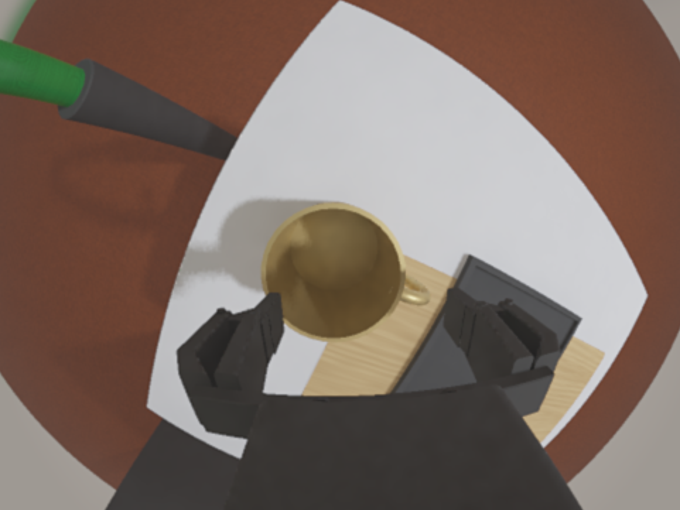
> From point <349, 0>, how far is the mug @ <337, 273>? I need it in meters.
1.306 m
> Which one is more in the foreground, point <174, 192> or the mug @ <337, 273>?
the mug @ <337, 273>
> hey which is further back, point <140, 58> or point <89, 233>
point <89, 233>
